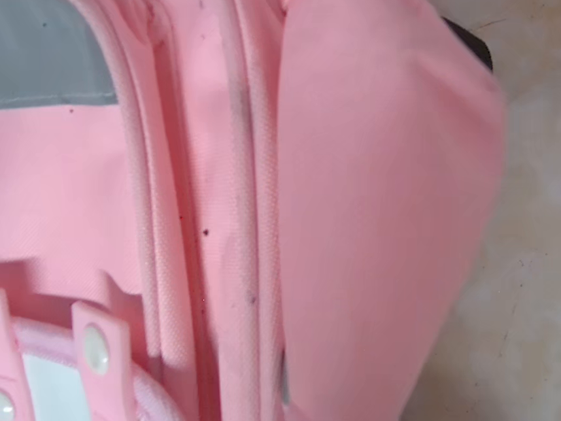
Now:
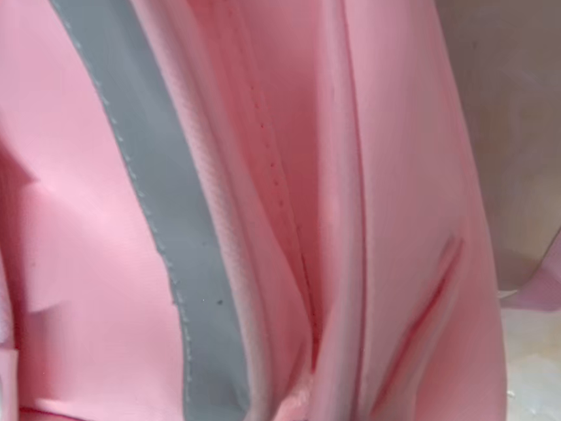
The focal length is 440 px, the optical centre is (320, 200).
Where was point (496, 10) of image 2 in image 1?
[543, 262]
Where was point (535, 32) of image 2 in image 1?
out of view
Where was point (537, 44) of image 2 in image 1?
out of view
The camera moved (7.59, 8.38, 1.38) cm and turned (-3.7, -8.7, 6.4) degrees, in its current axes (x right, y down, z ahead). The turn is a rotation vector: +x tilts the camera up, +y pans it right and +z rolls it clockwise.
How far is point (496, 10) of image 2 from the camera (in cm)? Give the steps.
In image 1: (543, 262)
Lens distortion: small, but non-square pixels can throw off triangulation
Depth ≈ 20.6 cm
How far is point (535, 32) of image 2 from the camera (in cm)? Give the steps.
In image 1: out of view, so can't triangulate
Depth ≈ 19.8 cm
